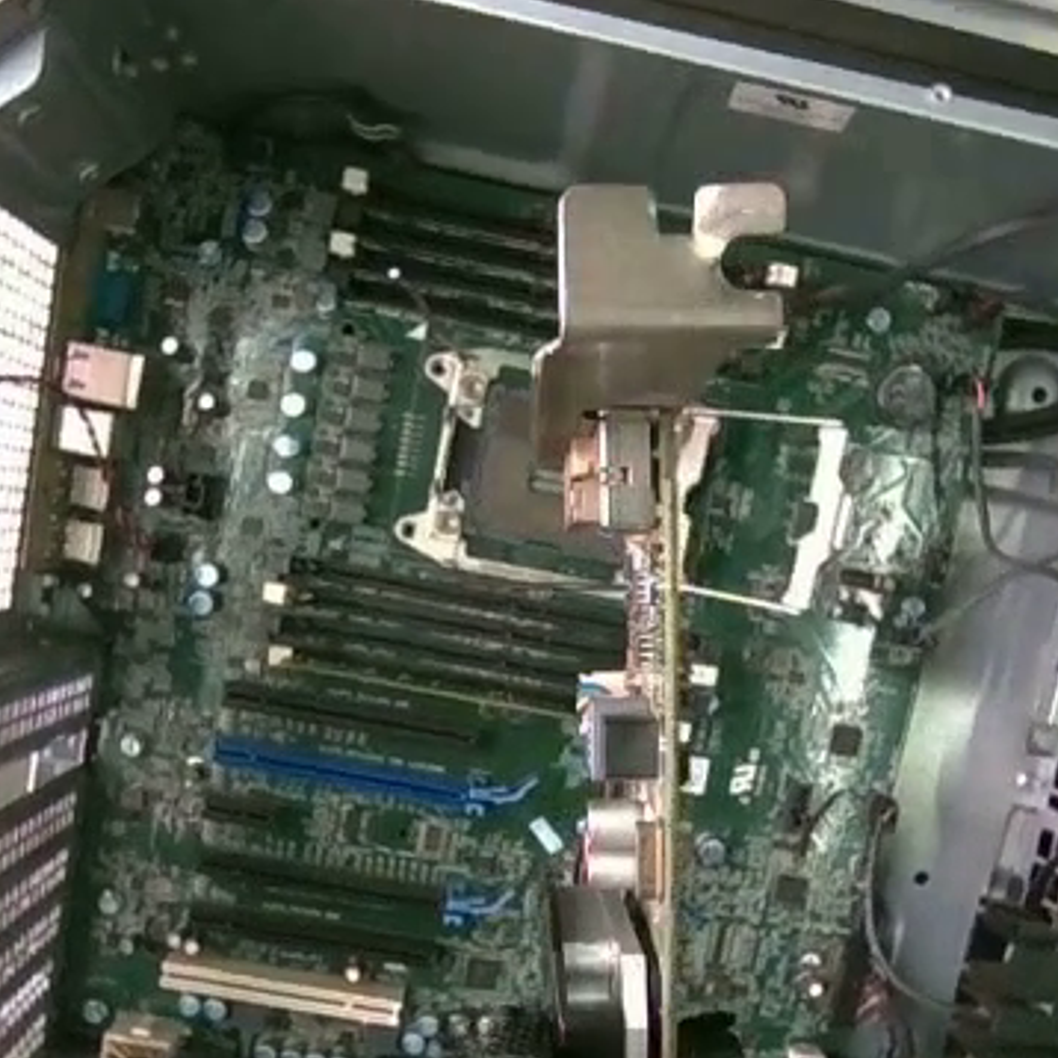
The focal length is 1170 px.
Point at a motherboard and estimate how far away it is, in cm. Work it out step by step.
Location: (338, 580)
Endpoints: (48, 572), (911, 697)
Size in the image = sqrt((911 - 48)^2 + (697 - 572)^2) = 872 px
True size: about 30.5 cm
Distance from the camera = focal length * true size / size in the image = 1170 * 30.5 / 872 = 40.9 cm
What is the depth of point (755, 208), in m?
0.120
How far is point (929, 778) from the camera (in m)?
0.444
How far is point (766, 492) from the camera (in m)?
0.412
